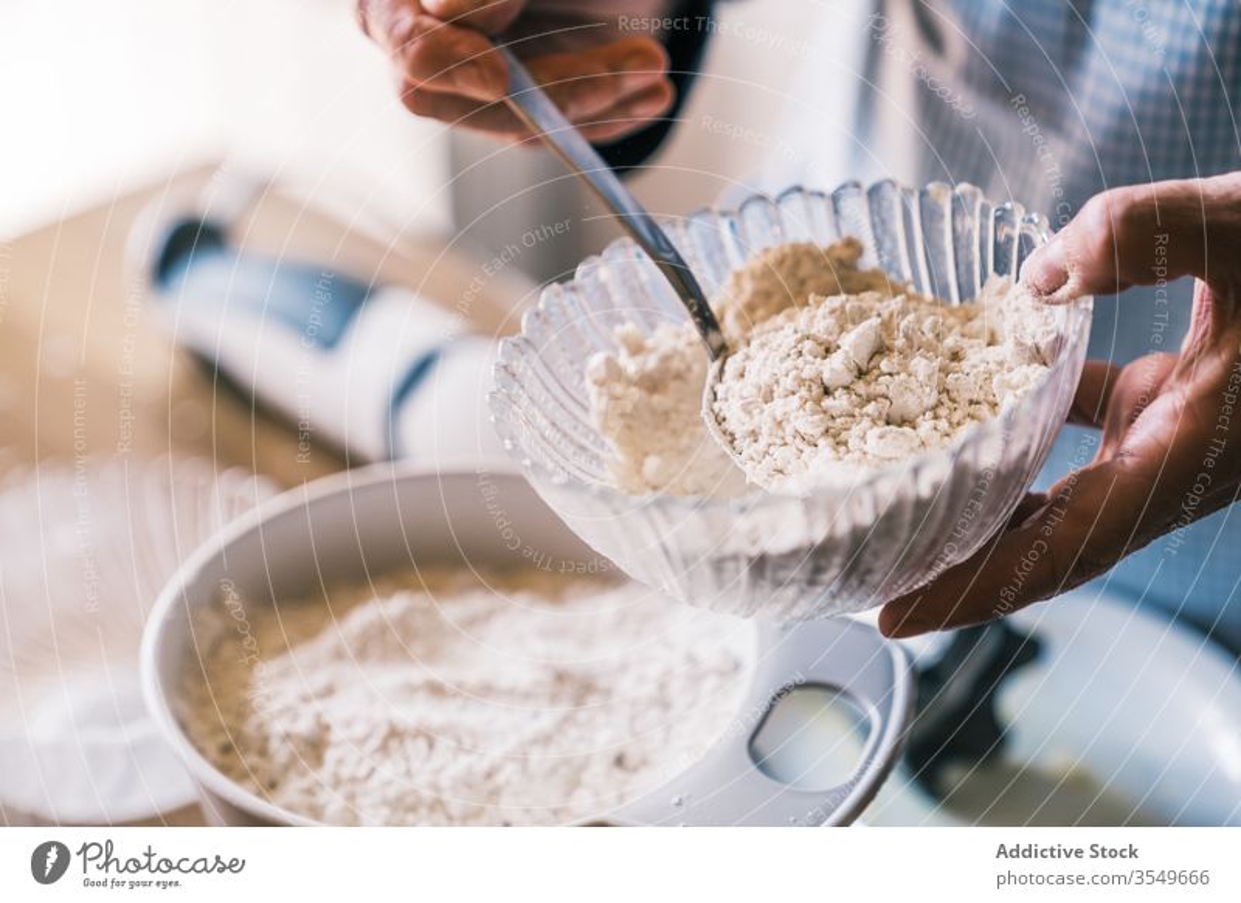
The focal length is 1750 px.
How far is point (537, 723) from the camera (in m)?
0.58
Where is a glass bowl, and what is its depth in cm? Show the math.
Location: (826, 522)
Edge pixels: (518, 461), (1081, 359)
Span in pixels = √((1081 - 518)² + (461 - 359)²) = 572 px
Real span ≈ 16.3 cm
Depth = focal length · real span / span in pixels = 1750 · 16.3 / 572 = 49.9 cm
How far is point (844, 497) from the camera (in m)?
0.46
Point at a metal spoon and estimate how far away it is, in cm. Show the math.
Location: (627, 217)
Edge pixels: (506, 47), (739, 466)
Span in pixels = √((739 - 506)² + (466 - 47)²) = 479 px
Real span ≈ 15.1 cm
Depth = focal length · real span / span in pixels = 1750 · 15.1 / 479 = 55.2 cm
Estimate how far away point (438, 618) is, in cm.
62.0
